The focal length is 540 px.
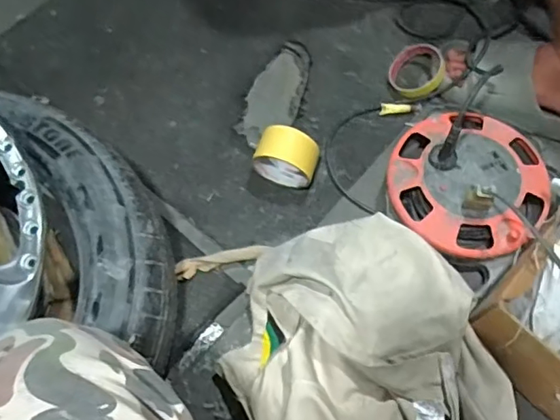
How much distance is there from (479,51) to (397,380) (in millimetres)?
499

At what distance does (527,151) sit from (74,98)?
65.1 cm

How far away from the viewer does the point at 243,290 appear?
2.337 ft

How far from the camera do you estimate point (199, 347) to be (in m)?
0.685

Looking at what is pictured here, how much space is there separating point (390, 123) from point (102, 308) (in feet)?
1.661

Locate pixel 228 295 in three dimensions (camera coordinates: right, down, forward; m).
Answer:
(-0.067, 0.112, 0.711)

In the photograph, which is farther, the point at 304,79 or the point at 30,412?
the point at 304,79

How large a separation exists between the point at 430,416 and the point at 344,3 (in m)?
0.656

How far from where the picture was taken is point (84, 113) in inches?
31.70

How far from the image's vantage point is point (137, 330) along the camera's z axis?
1.797 ft

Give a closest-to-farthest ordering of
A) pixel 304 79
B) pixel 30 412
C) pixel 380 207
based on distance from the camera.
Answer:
pixel 30 412 < pixel 380 207 < pixel 304 79

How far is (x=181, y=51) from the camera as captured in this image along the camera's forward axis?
0.874 meters

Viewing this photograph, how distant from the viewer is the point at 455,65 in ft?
2.678

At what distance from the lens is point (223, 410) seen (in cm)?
66.3

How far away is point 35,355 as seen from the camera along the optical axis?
266mm

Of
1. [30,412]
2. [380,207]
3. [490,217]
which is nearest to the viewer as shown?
[30,412]

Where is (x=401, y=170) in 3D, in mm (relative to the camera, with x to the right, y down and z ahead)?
(158, -51, 695)

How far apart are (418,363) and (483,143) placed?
30.6cm

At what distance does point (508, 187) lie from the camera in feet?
2.201

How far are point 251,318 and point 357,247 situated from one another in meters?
0.162

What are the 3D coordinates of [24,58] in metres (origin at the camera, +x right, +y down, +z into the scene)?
(-0.400, -0.238, 0.853)

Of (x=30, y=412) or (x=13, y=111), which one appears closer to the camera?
(x=30, y=412)

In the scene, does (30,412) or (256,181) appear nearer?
(30,412)
